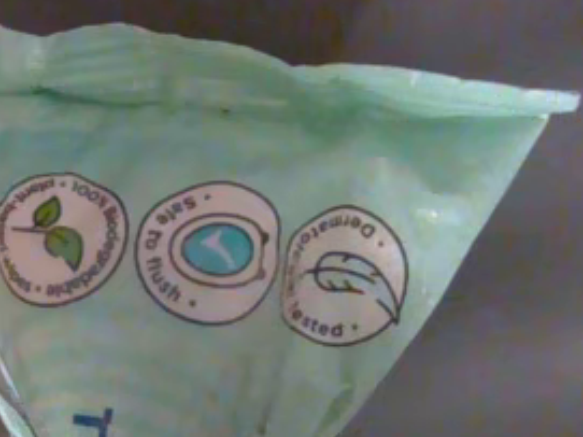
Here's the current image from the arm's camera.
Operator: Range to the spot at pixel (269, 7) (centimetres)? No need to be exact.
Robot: around 10 centimetres
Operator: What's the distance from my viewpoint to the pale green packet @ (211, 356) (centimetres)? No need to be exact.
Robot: around 8 centimetres
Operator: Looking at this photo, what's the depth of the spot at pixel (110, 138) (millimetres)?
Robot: around 85 millimetres
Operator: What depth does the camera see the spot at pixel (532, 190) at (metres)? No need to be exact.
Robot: around 0.10 metres
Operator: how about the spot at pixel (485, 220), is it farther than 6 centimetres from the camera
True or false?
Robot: true
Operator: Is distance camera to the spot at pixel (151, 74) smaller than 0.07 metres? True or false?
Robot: false
